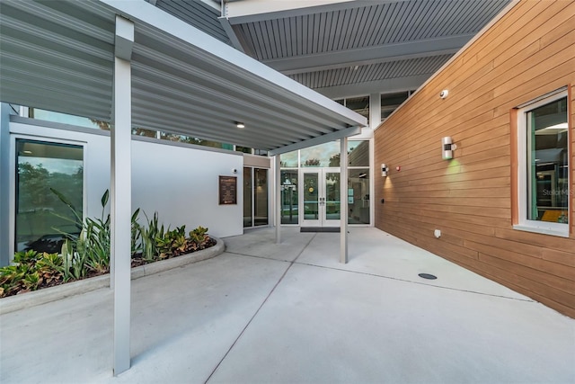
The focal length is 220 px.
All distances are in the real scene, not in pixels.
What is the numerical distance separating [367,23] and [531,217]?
17.2 ft

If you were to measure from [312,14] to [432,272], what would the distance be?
5.92 m

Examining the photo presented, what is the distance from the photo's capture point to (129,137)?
166cm

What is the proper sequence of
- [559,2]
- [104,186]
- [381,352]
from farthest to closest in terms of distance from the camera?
[104,186] → [559,2] → [381,352]

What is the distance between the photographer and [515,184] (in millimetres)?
2930

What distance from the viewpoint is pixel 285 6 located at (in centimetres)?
479

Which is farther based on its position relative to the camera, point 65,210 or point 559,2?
point 65,210

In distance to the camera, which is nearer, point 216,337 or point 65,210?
point 216,337

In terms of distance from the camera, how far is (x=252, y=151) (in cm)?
838

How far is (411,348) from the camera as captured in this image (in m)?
1.85

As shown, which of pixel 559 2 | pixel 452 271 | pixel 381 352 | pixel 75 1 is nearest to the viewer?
pixel 75 1

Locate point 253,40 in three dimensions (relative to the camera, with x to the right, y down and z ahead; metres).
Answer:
(-0.91, -4.06, 5.90)

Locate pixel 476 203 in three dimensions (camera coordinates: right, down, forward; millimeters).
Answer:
(3028, 187, 3514)

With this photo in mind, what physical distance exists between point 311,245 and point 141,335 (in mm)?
4185

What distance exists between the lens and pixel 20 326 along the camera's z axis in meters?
2.16

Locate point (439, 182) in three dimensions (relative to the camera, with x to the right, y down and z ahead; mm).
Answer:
(3066, -199, 4418)

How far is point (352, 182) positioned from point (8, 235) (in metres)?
8.98

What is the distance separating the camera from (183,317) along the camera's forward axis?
233 centimetres

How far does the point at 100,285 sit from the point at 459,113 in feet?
20.7

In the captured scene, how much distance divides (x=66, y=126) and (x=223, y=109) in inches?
128

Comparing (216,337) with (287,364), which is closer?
(287,364)

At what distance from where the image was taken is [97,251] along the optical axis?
3387 millimetres

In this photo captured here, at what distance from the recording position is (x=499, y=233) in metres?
3.12
